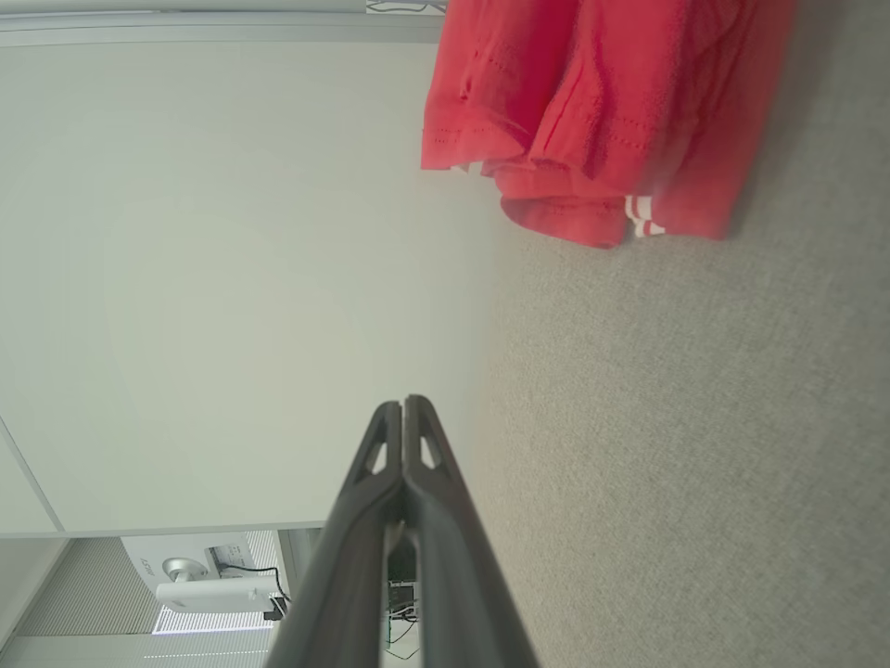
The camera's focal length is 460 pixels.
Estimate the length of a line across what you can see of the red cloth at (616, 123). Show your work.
Actual size: about 14.5 cm
Edge pixels: (425, 123), (763, 123)
Apparent size = 763 - 425 = 338 px
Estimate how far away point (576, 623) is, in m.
0.28
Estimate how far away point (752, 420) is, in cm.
14.9
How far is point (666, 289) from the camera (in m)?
0.19
